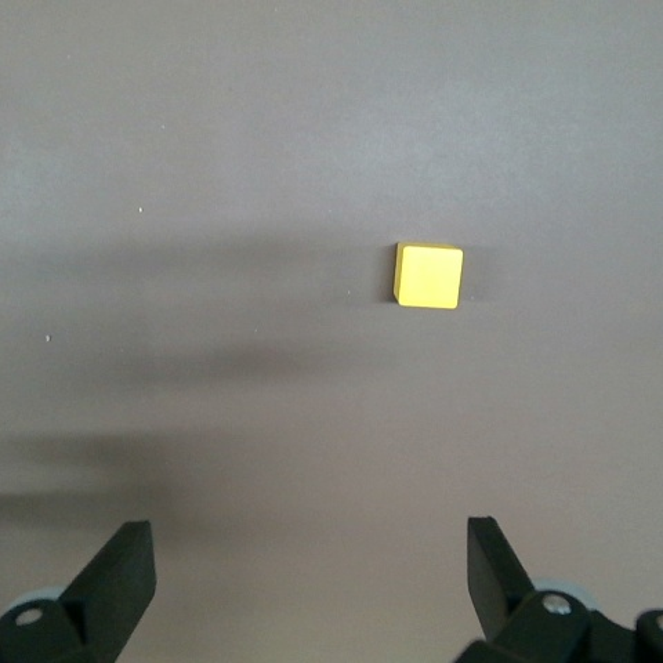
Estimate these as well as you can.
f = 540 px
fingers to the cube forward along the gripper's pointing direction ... 288 mm
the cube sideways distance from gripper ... right by 82 mm
